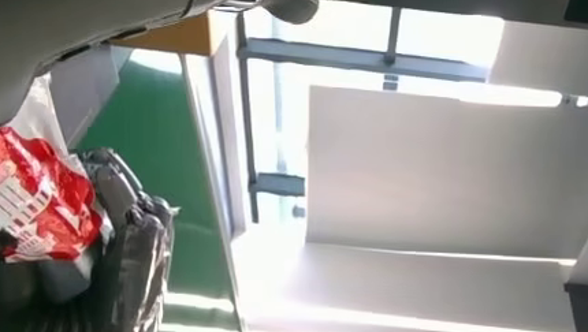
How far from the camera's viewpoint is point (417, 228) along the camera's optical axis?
3778 mm

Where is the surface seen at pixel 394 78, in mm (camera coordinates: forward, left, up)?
(3167, -555, 480)

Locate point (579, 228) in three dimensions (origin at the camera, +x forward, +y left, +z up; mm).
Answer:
(3520, -1793, -402)

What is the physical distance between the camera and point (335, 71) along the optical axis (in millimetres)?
3244

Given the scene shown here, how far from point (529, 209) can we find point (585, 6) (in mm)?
3369

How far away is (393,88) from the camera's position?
3.184 m

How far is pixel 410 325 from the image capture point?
3787 mm

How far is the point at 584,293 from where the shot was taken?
383.2 cm

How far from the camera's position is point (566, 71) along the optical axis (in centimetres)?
287.5

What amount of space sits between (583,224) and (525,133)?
2.707 feet

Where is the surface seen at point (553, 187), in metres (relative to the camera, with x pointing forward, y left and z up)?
(3.363, -1.552, -0.136)

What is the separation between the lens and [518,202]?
11.429 feet

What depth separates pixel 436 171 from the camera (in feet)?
11.329

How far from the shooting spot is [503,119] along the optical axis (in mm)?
3135
